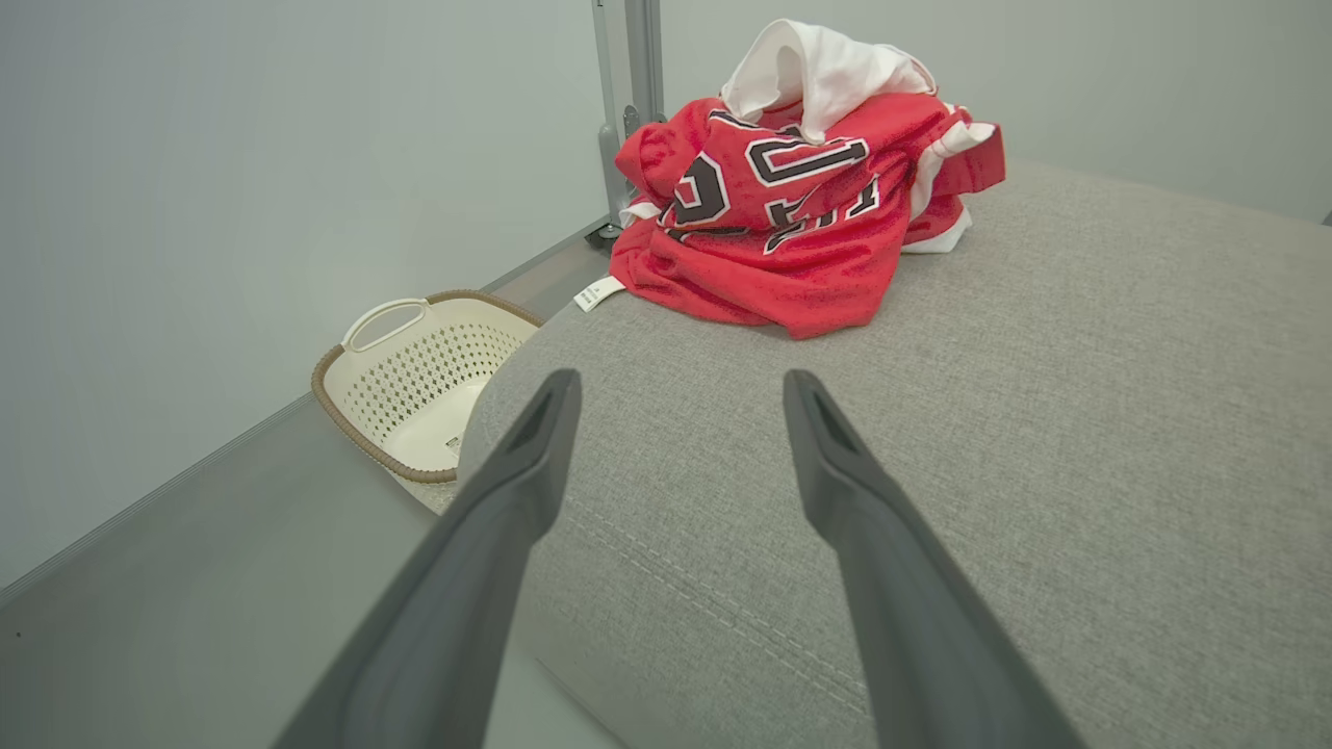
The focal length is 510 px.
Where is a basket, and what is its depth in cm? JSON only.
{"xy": [395, 386], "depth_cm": 64.7}
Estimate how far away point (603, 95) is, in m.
0.82
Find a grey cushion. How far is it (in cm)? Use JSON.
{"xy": [1079, 383], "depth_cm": 21.9}
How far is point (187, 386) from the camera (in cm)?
53.2
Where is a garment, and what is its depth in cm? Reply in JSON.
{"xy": [788, 199], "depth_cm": 25.6}
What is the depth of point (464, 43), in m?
0.62
